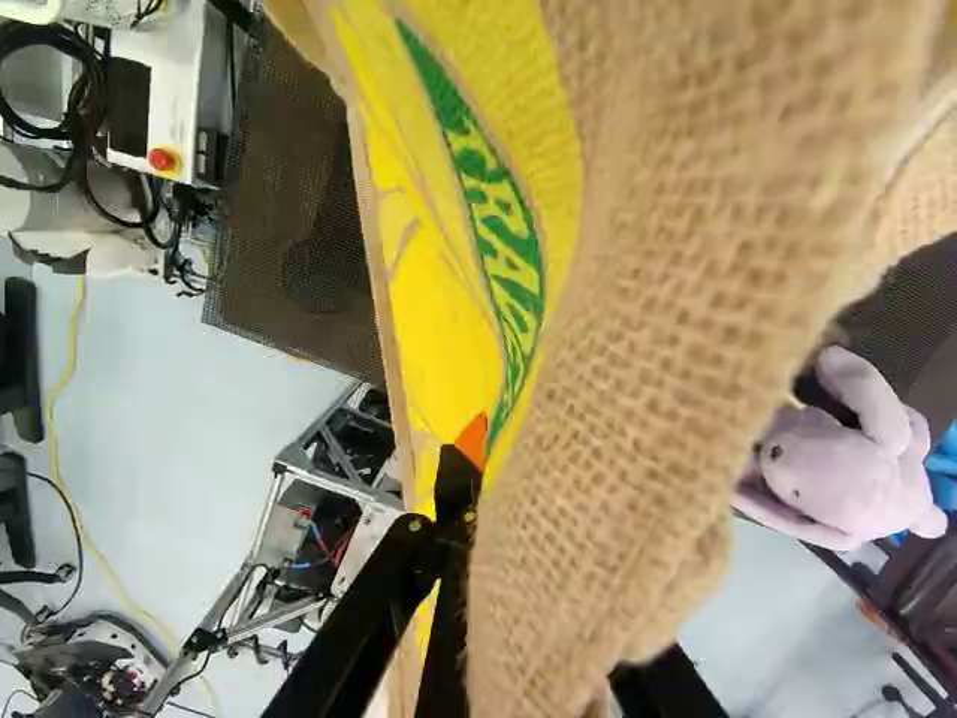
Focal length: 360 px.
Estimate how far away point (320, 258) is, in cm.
43.8
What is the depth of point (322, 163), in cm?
40.3
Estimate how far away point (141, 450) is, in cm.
124.9
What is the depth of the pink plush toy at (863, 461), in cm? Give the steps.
Real size ≈ 18.5 cm
Edges: (822, 545), (896, 396)
Size in pixels = sqrt((896 - 822)^2 + (545 - 396)^2) = 166 px
Distance = focal length * real size / size in pixels = 360 * 18.5 / 166 = 40.1 cm
